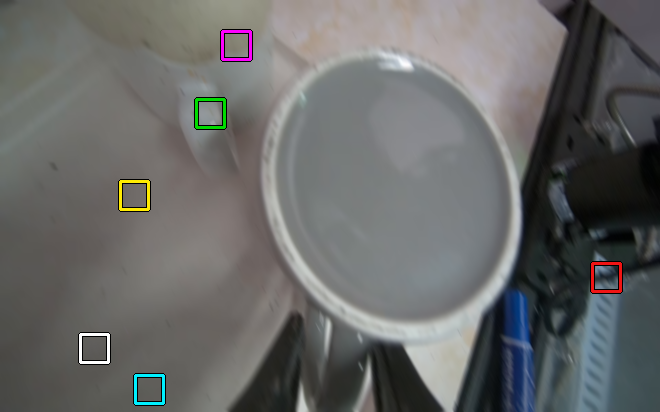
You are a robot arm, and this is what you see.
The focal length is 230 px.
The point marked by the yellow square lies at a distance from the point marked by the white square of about 3 inches.
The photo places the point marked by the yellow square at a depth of 6 inches.
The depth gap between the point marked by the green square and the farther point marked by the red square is 4 inches.
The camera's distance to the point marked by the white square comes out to 5 inches.
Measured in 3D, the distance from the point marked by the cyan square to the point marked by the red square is 14 inches.
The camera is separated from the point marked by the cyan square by 5 inches.
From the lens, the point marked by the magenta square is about 4 inches away.
